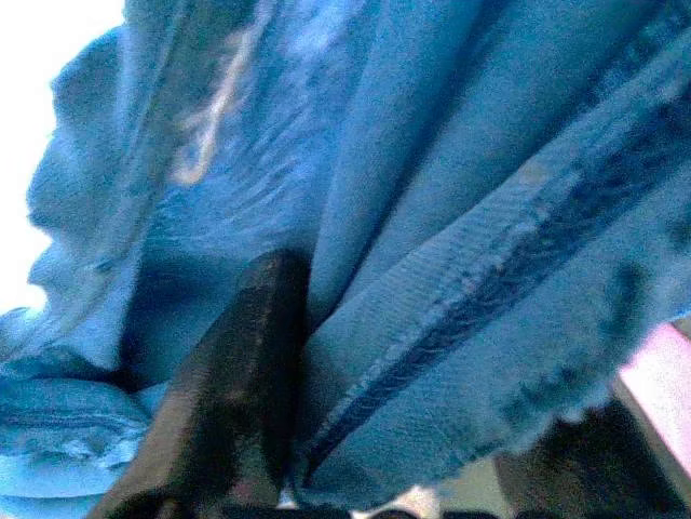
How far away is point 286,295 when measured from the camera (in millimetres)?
79

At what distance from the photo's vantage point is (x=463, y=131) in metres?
0.06

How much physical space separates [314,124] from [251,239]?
0.097ft

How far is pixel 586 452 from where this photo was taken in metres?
0.06

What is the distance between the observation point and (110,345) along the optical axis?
0.10 metres

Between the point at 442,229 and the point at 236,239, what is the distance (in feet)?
0.16

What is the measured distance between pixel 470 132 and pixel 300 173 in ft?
0.11

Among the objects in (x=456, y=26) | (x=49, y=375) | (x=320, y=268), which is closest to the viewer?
(x=456, y=26)

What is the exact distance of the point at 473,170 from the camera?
6.1 cm

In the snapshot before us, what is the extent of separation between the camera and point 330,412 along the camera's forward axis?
63mm

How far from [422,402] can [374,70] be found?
46mm

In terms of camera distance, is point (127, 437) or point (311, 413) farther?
point (127, 437)

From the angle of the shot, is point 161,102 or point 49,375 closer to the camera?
point 161,102

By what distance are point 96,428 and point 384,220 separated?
90mm

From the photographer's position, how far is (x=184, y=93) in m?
0.07

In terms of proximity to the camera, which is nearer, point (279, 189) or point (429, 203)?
point (429, 203)

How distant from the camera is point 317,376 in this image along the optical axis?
6.8 centimetres

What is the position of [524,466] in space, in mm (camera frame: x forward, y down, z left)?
(61, 29, -25)

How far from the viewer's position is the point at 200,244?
3.72 inches

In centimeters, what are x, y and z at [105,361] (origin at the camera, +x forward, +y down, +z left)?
(10.6, 2.5, 5.8)

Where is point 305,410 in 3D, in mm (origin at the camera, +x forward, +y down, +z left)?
(67, 23, 6)

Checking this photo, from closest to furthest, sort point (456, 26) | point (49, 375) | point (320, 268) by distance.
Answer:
point (456, 26), point (320, 268), point (49, 375)

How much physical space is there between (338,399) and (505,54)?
52 millimetres
